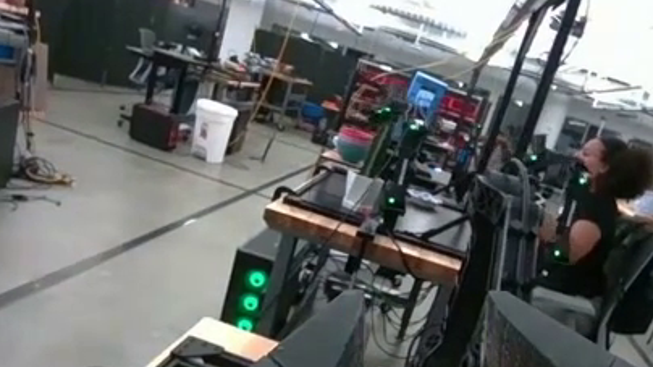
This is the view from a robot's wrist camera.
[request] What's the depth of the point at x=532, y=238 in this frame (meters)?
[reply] 0.562
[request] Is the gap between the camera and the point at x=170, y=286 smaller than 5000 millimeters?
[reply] yep
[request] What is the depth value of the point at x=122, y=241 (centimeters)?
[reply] 343.3
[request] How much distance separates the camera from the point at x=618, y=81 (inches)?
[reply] 193.6
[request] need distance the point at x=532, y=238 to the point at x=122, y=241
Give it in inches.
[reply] 128.2
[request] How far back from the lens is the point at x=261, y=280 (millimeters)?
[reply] 2301
